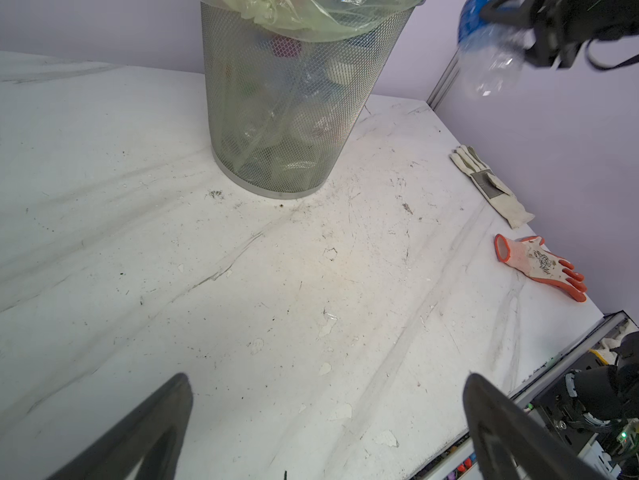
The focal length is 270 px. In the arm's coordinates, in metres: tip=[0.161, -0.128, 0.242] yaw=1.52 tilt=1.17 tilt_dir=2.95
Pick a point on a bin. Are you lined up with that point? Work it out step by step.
Bin: pixel (287, 89)
Spot straight below the gripper: (252, 441)
Gap right in the picture ≈ -0.030 m (measured in the arm's xy plane; from this camera angle, the point appears right of the landing spot)
Gap up in the picture ≈ 0.297 m
Picture right, in the arm's axes = (cos(yaw), sin(yaw)) = (cos(1.52), sin(1.52)) = (0.051, 0.999)
Picture up, in the arm's axes = (-sin(yaw), cos(yaw)) = (-0.999, 0.051)
Move = gap right × picture right + gap up × picture up = -0.030 × (0.051, 0.999) + 0.297 × (-0.999, 0.051) = (-0.298, -0.015) m
New position = tip + move = (0.161, -0.128) + (-0.298, -0.015) = (-0.137, -0.143) m
Length of the move = √((-0.298)² + (-0.015)²) = 0.298 m
Lined up (within 0.02 m)? 0.298 ≥ 0.02, so no
